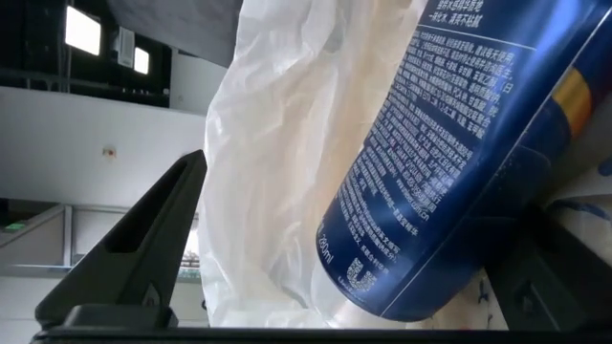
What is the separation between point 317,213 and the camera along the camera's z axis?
8.76 inches

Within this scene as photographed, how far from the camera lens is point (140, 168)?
3241 millimetres

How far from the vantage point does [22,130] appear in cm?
294.2

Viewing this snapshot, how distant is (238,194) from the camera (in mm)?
221

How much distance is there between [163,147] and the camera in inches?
128.18

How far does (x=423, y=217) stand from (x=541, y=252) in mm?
28

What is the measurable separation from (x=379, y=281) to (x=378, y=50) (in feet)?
0.507

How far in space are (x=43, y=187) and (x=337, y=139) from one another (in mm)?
3843

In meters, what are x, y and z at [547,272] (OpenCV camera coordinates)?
(0.055, 0.022, 0.071)

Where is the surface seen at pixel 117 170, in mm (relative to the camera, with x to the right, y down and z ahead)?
(-1927, -36, 3193)

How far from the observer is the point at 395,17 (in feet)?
0.600

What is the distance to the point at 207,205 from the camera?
21.0cm

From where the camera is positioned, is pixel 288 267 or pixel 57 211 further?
pixel 57 211

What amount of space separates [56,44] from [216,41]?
4.104 m

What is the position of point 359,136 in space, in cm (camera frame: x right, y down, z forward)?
(3.8, -2.7, 22.4)

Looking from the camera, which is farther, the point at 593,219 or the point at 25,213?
the point at 25,213

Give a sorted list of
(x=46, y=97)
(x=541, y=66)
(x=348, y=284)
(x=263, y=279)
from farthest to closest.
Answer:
(x=46, y=97)
(x=263, y=279)
(x=348, y=284)
(x=541, y=66)

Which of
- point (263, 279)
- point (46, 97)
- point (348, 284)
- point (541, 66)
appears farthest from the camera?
point (46, 97)

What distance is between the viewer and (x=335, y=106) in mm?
232

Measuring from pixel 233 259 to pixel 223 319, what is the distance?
36mm

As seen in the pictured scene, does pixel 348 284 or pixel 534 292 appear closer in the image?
pixel 534 292

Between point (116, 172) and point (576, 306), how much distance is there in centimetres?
371.0

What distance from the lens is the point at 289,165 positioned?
9.20 inches
